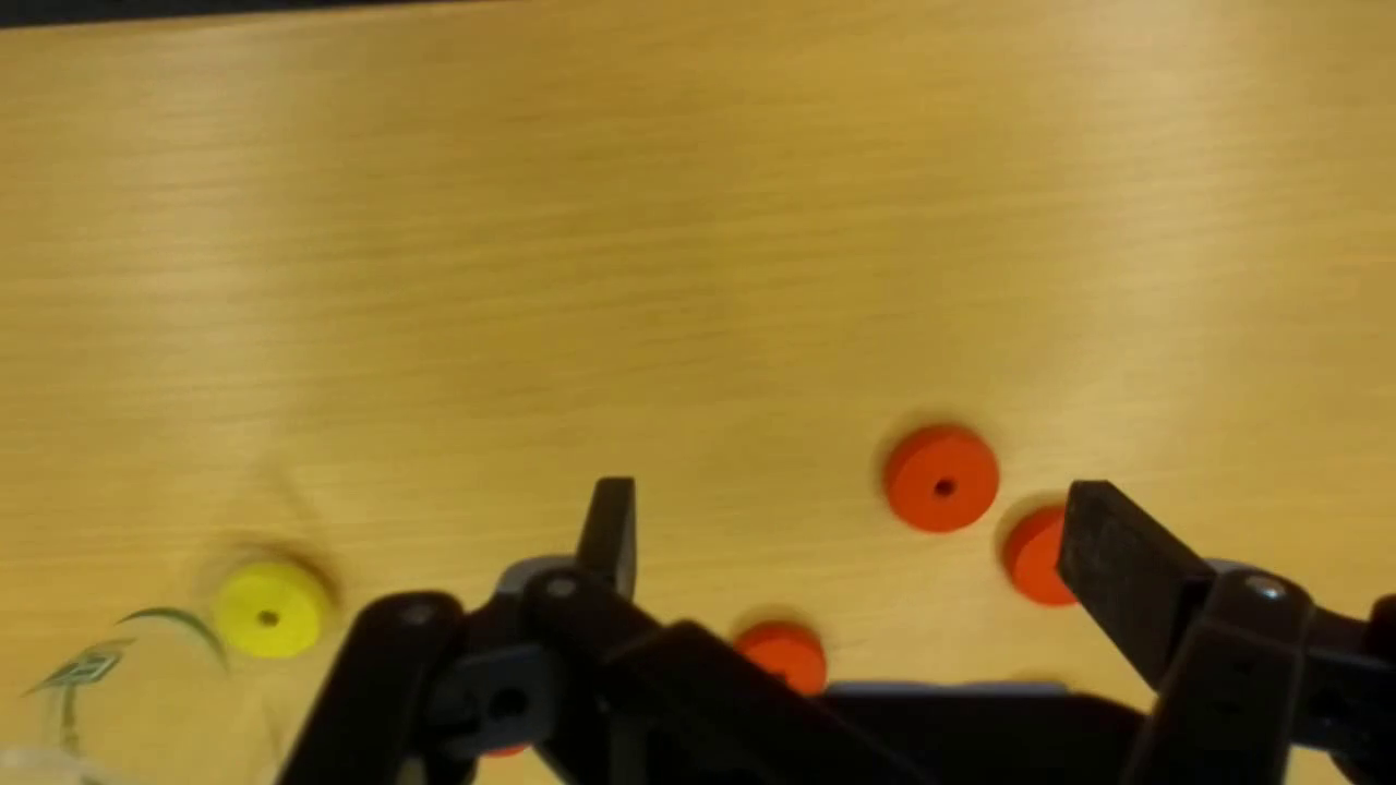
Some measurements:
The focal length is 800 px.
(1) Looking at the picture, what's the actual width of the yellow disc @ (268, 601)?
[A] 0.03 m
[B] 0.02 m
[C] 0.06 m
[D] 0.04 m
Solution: D
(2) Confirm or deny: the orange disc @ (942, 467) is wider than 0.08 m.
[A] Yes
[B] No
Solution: B
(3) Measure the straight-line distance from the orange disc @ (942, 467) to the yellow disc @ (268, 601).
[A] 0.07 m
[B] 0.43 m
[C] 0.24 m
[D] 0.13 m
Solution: C
